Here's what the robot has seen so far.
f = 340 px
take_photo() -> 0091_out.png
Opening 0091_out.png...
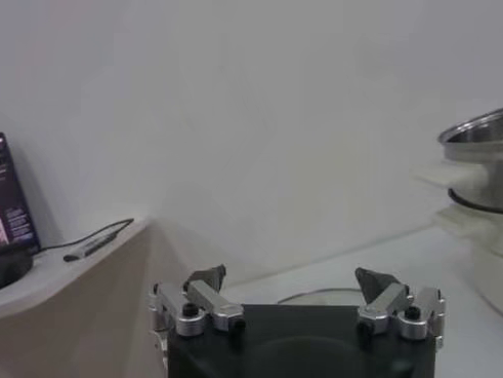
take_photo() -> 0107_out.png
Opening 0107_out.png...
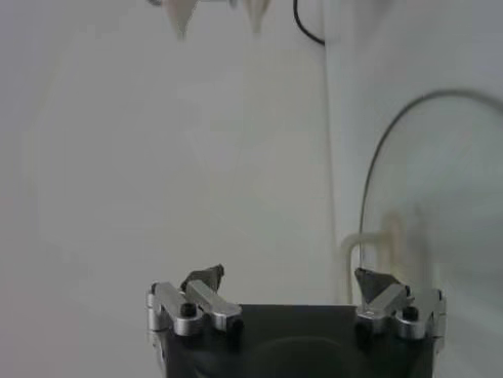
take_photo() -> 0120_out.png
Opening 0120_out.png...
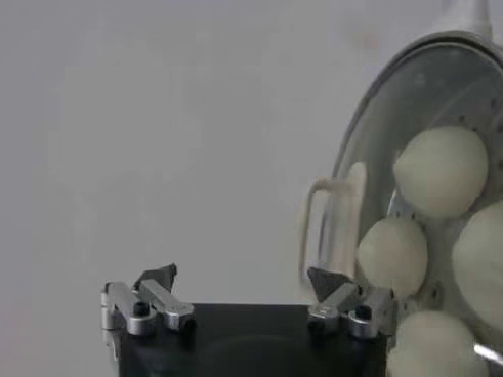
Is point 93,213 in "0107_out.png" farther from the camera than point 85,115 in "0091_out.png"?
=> No
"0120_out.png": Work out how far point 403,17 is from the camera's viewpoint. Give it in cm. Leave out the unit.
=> 59.0
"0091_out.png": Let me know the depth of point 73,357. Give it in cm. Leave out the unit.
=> 81.5
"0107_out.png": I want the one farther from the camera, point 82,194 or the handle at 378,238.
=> point 82,194
